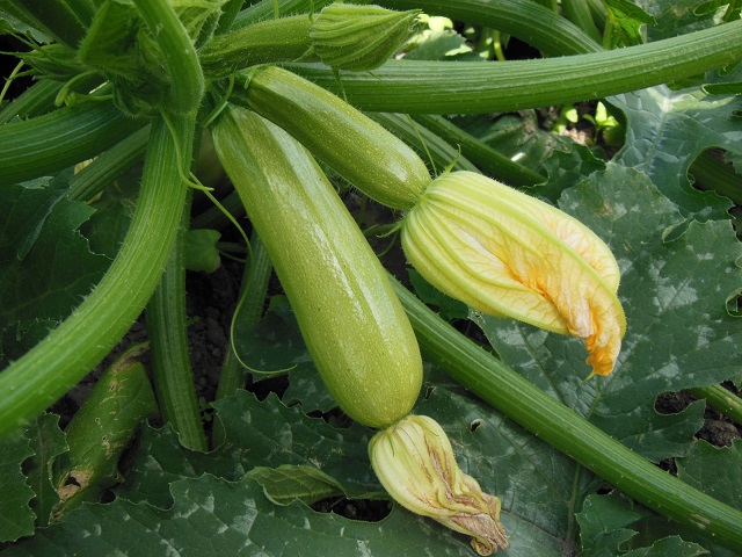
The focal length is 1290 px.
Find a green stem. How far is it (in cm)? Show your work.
Position in the image: (569, 428)
Edges: (392, 279), (740, 547)
Apparent size = √((740 - 392)² + (547 - 279)²) = 439 px
Physical size ≈ 23.5 cm
Distance = focal length · physical size / apparent size = 1290 · 23.5 / 439 = 69.1 cm
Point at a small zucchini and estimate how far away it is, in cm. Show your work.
Position in the image: (324, 269)
Edges: (231, 107), (400, 418)
Apparent size = √((400 - 231)² + (418 - 107)²) = 354 px
Physical size ≈ 17.3 cm
Distance = focal length · physical size / apparent size = 1290 · 17.3 / 354 = 63.0 cm
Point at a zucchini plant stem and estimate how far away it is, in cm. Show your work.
Position in the image: (174, 347)
Edges: (183, 445), (188, 194)
Apparent size = √((188 - 183)² + (445 - 194)²) = 251 px
Physical size ≈ 14.6 cm
Distance = focal length · physical size / apparent size = 1290 · 14.6 / 251 = 75.0 cm
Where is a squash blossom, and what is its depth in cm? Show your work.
Position in the image: (516, 260)
Edges: (419, 202), (625, 325)
Apparent size = √((625 - 419)² + (325 - 202)²) = 240 px
Physical size ≈ 11.1 cm
Distance = focal length · physical size / apparent size = 1290 · 11.1 / 240 = 59.7 cm
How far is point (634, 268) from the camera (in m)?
0.73
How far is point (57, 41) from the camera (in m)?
0.63
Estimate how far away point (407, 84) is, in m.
0.66
